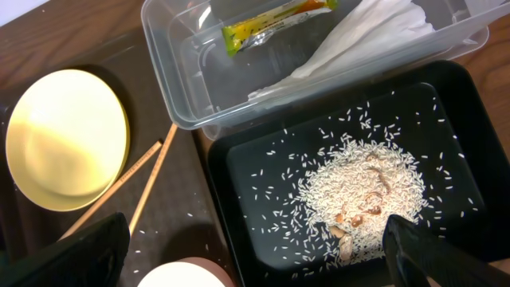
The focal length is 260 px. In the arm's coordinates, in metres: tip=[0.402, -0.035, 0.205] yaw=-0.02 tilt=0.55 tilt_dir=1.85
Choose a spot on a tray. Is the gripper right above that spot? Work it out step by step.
Tray: pixel (438, 84)
Where the gripper would land: (285, 189)
Gap right in the image ≈ 0.166 m
Gap up in the image ≈ 0.114 m
Image right, in the arm's axes = (cos(yaw), sin(yaw)) = (cos(-0.02), sin(-0.02)) = (1.000, -0.020)
Image up, in the arm's axes = (-sin(yaw), cos(yaw)) = (0.020, 1.000)
Move = gap right × image right + gap up × image up = 0.166 × (1.000, -0.020) + 0.114 × (0.020, 1.000) = (0.168, 0.111) m
Goal = tip + move = (0.402, -0.035) + (0.168, 0.111) = (0.570, 0.076) m
Length of the move = √(0.168² + 0.111²) = 0.201 m
Lined up (within 0.02 m)? 0.201 ≥ 0.02, so no
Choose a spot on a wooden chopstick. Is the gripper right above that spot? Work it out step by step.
Wooden chopstick: pixel (153, 150)
Where the gripper would land: (285, 189)
Gap right in the image ≈ -0.169 m
Gap up in the image ≈ 0.048 m
Image right, in the arm's axes = (cos(yaw), sin(yaw)) = (cos(-0.02), sin(-0.02)) = (1.000, -0.020)
Image up, in the arm's axes = (-sin(yaw), cos(yaw)) = (0.020, 1.000)
Move = gap right × image right + gap up × image up = -0.169 × (1.000, -0.020) + 0.048 × (0.020, 1.000) = (-0.168, 0.051) m
Goal = tip + move = (0.402, -0.035) + (-0.168, 0.051) = (0.234, 0.016) m
Length of the move = √((-0.168)² + 0.051²) = 0.176 m
Lined up (within 0.02 m)? 0.176 ≥ 0.02, so no
